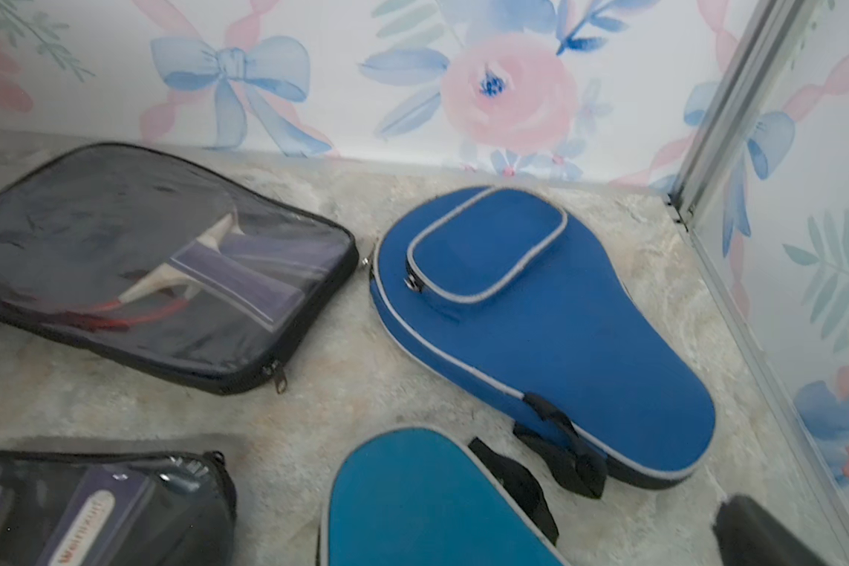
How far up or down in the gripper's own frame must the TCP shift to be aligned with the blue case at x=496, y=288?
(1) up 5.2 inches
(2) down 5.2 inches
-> (2)
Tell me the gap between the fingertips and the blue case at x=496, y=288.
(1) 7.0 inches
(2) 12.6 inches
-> (2)
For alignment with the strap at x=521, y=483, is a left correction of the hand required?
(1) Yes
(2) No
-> (2)
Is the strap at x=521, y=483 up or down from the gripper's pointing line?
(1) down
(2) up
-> (1)
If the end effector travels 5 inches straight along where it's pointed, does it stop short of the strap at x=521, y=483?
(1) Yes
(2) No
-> (1)
